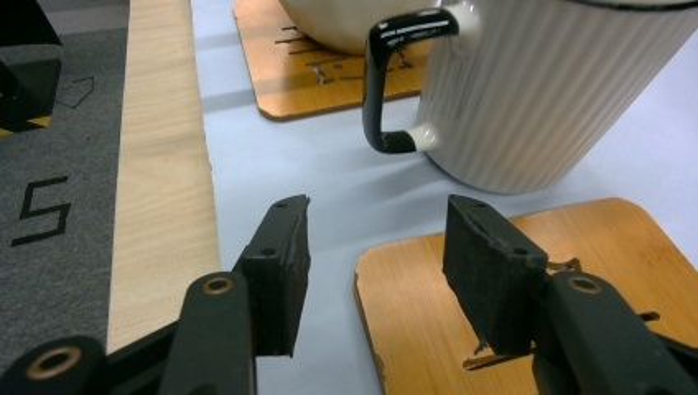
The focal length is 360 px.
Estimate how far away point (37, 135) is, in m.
1.078
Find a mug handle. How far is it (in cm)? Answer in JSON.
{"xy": [405, 28], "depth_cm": 11.4}
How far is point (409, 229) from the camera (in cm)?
16.6
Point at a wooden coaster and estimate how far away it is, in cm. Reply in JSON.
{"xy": [604, 232], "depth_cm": 15.6}
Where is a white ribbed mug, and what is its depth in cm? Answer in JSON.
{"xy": [544, 65], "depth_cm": 11.6}
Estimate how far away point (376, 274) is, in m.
0.144
